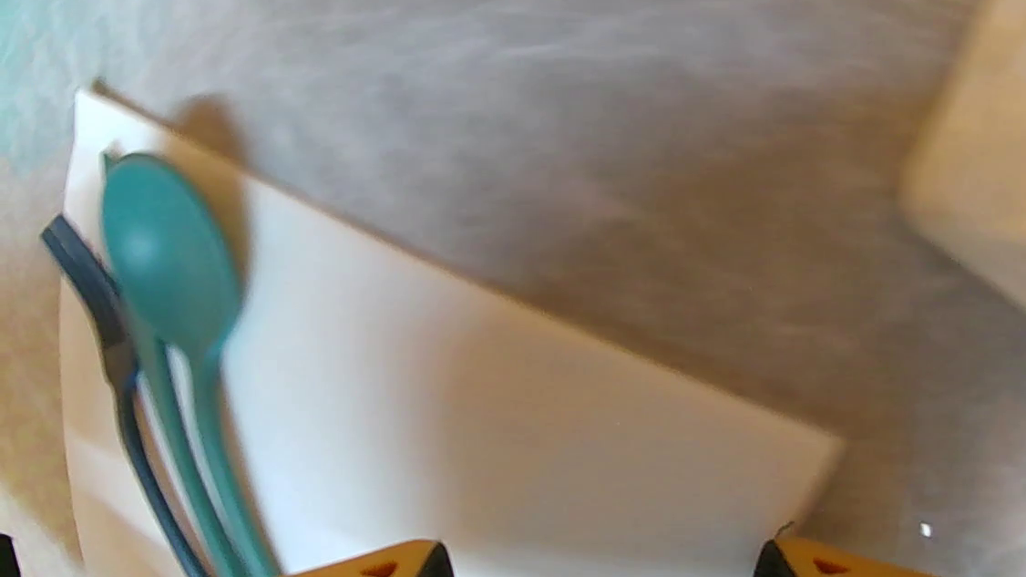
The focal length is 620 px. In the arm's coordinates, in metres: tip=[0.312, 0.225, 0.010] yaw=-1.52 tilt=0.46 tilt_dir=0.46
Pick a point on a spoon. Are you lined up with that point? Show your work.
Spoon: at (164, 242)
Going straight down, the gripper lands at: (612, 530)
Gap right in the image ≈ -0.092 m
Gap up in the image ≈ 0.050 m
Image right, in the arm's axes = (cos(yaw), sin(yaw)) = (cos(-1.52), sin(-1.52)) = (0.051, -0.999)
Image up, in the arm's axes = (-sin(yaw), cos(yaw)) = (0.999, 0.051)
Move = gap right × image right + gap up × image up = -0.092 × (0.051, -0.999) + 0.050 × (0.999, 0.051) = (0.045, 0.094) m
Goal = tip + move = (0.312, 0.225) + (0.045, 0.094) = (0.357, 0.319) m
Length of the move = √(0.045² + 0.094²) = 0.104 m
Lined up (within 0.02 m)? 0.104 ≥ 0.02, so no
